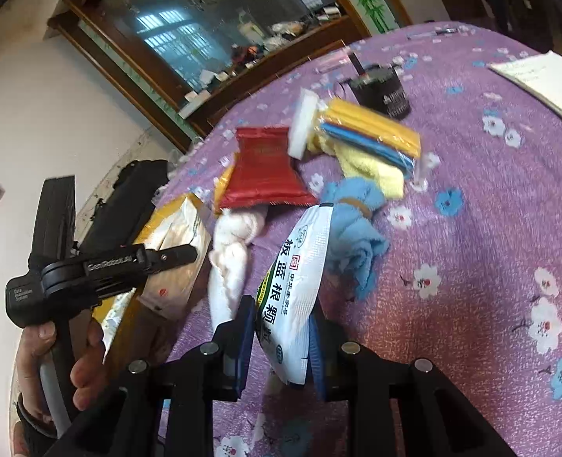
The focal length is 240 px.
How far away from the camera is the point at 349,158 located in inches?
7.45

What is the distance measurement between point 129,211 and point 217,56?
3.662ft

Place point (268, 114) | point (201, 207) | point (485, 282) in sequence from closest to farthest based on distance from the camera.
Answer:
point (485, 282)
point (201, 207)
point (268, 114)

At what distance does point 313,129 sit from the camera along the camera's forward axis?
220mm

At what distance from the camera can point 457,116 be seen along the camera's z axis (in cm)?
17.3

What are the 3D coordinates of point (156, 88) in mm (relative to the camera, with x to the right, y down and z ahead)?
(-820, -937, 1258)

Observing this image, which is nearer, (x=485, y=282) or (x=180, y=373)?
(x=180, y=373)

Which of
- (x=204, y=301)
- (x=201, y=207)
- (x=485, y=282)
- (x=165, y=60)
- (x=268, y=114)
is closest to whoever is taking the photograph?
(x=485, y=282)

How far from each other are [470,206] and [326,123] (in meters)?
0.122

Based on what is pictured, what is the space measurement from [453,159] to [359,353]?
0.168 meters

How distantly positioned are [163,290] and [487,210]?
25.5 cm

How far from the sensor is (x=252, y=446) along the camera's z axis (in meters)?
0.096

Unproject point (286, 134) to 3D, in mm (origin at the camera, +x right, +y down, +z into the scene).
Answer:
(8, -123, 303)

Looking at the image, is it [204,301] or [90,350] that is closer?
[90,350]

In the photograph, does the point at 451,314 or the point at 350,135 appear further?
the point at 350,135

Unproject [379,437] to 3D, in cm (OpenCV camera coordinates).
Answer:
(2.4, 4.9, 3.8)

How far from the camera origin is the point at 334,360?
0.072 metres

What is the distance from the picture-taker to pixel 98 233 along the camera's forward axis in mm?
1063

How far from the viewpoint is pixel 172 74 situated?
1348 mm

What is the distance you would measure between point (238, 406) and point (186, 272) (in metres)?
0.125

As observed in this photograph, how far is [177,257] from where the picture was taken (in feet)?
0.641

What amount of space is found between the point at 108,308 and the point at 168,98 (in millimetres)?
1494

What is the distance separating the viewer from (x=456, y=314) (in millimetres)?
96
